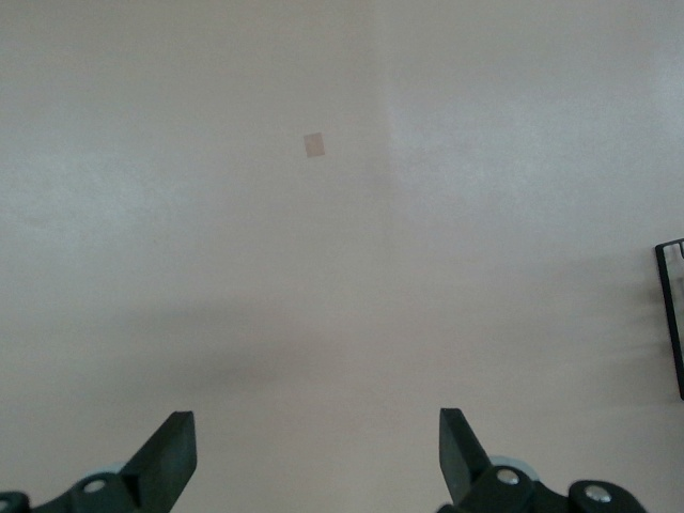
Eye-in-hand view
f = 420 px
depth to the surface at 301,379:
0.574 meters
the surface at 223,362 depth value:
0.572 meters
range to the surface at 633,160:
0.544 meters
